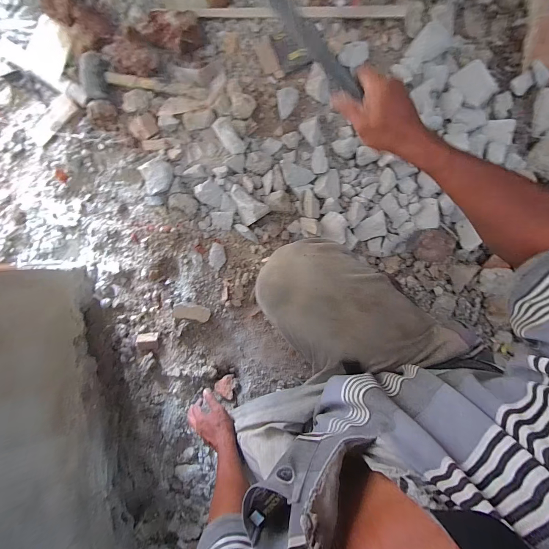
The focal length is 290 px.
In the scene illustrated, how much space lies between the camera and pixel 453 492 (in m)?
0.183

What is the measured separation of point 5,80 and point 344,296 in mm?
1040

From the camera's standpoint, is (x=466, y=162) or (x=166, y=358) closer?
(x=466, y=162)

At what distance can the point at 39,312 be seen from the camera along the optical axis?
0.635 metres

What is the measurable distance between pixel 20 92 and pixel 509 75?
3.955 ft

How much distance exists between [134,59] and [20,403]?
78.6 cm

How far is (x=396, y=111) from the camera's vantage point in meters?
0.360

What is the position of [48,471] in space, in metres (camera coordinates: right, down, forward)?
(-0.484, 0.422, 0.624)

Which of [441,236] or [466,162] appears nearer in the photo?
[466,162]

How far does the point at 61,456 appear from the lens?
65.6 cm

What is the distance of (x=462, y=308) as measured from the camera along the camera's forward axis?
2.302 ft

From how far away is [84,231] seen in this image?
0.789m

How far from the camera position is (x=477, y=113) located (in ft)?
2.160

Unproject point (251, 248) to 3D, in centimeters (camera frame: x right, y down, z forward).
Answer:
(-5.8, -6.7, 75.1)

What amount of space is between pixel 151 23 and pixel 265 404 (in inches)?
34.89

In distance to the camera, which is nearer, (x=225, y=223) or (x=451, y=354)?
(x=451, y=354)

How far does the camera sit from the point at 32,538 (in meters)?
0.579

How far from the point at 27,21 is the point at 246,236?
2.567 feet

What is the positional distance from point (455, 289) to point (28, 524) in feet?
3.396

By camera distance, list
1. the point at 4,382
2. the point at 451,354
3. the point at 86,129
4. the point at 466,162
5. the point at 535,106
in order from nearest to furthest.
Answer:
the point at 466,162
the point at 451,354
the point at 4,382
the point at 535,106
the point at 86,129

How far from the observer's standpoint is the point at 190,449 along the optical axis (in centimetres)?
81.7

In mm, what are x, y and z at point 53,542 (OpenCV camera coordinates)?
(-466, 564, 614)

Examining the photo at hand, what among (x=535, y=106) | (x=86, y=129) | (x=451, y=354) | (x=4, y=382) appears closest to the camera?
(x=451, y=354)
